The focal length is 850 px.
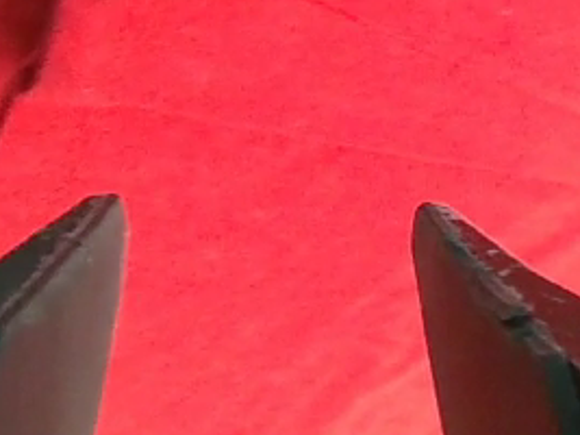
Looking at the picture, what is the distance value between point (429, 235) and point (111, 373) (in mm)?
125

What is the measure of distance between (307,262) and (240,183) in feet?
0.15

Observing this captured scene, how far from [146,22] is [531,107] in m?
0.14

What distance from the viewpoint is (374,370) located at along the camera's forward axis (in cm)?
31.1

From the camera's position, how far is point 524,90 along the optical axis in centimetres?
26.0

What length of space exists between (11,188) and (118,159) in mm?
24

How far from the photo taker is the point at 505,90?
254mm

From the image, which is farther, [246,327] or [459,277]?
[246,327]

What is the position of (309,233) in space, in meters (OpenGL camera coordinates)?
(0.005, -0.004, -0.244)

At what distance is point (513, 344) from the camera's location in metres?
0.09

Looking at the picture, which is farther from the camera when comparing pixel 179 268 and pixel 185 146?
pixel 179 268

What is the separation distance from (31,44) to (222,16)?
0.04 metres

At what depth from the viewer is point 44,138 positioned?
17.6 centimetres

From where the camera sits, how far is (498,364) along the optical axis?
0.319 ft

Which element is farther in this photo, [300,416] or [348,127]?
[300,416]

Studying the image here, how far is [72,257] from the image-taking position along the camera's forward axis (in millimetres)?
114

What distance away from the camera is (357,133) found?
22.8 centimetres

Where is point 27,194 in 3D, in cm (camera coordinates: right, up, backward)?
(-5.7, 0.5, -18.3)

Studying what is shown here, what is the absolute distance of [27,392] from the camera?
0.319 ft

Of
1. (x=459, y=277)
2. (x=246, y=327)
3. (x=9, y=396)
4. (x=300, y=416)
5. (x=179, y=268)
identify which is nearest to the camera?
(x=9, y=396)

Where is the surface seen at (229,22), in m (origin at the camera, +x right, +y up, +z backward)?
(-0.013, 0.043, -0.183)

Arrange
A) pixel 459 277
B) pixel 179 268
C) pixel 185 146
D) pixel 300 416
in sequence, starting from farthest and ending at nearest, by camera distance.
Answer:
pixel 300 416 > pixel 179 268 > pixel 185 146 > pixel 459 277
